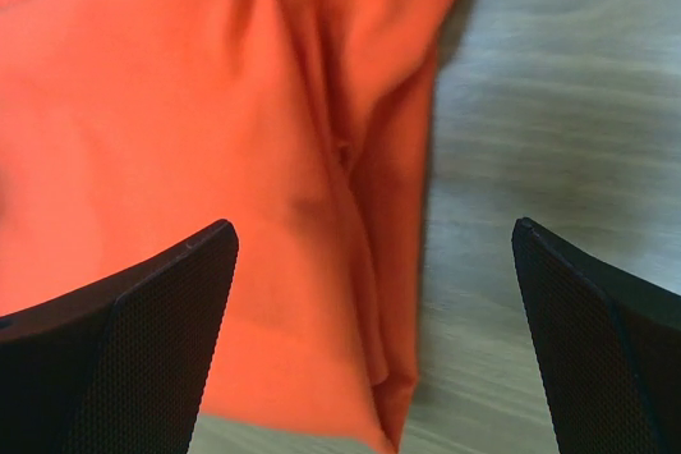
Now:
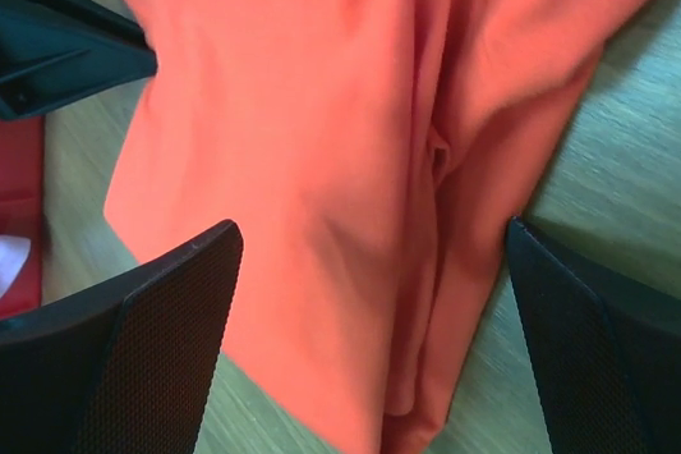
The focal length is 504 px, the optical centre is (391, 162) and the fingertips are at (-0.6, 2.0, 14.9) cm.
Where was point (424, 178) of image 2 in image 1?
[338, 173]
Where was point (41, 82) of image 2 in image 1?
out of view
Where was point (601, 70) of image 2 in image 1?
[442, 51]
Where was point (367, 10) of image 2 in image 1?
[251, 51]
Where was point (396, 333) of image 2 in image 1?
[358, 309]
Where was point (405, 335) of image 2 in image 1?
[365, 311]
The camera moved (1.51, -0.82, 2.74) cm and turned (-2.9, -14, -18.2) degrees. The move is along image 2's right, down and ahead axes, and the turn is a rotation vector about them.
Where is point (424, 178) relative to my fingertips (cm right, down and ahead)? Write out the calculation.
In image 1: (338, 173)
Lens distortion: small
Corrected for the turn = (338, 173) rotated by (2.9, 14, 18.2) degrees = (463, 150)
Disparity in x = 463 - 424 = 39 px
Pixels from centre = 463 - 391 = 72 px
Depth = (focal length * move right - pixels from centre * move ahead) / disparity = (504 * 1.51 - 72 * 2.74) / 39 = (761.04 - 197.28) / 39 = 563.76 / 39 = 14.5 cm
Right of the camera = (x - centre x) * depth / focal length = (424 - 391) * 14.5 / 504 = 0.9 cm
Down from the camera = (y - centre y) * depth / focal length = (178 - 162) * 14.5 / 504 = 0.5 cm
From the fingertips = (right, down, depth) - fingertips = (0.9, 0.5, 14.5) - (-0.6, 2.0, 14.9) = (1.5, -1.5, -0.4) cm
Between the fingers? maybe
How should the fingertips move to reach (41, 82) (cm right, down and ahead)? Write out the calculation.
In image 1: out of view, so can't triangulate
Depth ≈ 26.0 cm
Right of the camera ≈ -18.4 cm
Down from the camera ≈ -4.2 cm
From the fingertips = (right, down, depth) - fingertips = (-18.4, -4.2, 26.0) - (-0.6, 2.0, 14.9) = (-17.8, -6.2, 11.1) cm
Between the fingers? no
